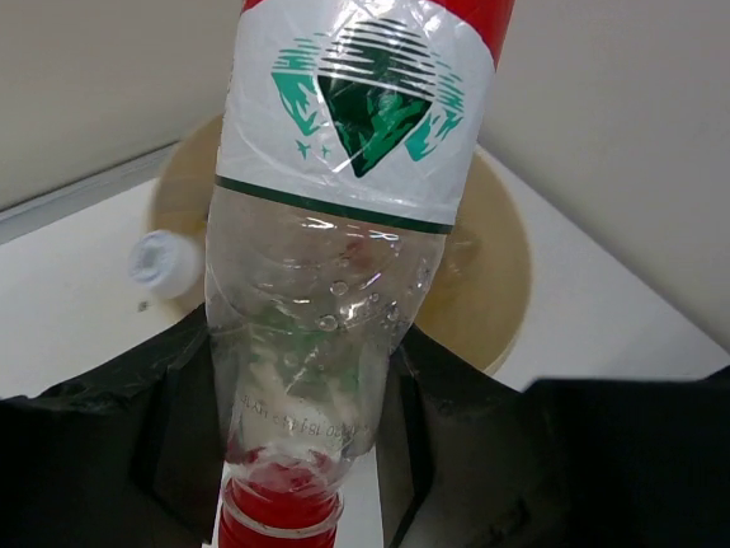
If the white cap at 166,262 stays put, which way does the bottle at 370,38 go to reach it, right or left?
(a) right
(b) left
-> b
In comparison to the white cap at 166,262, how is the bottle at 370,38 placed relative to the camera: closer or farther?
(a) closer
(b) farther
-> a
If someone slid the bottle at 370,38 over to the white cap at 166,262, would it travel up or down in the frame?
(a) up
(b) down
-> b
is the white cap at 166,262 too wide for a gripper opening of 2.3 in?
(a) No
(b) Yes
-> a
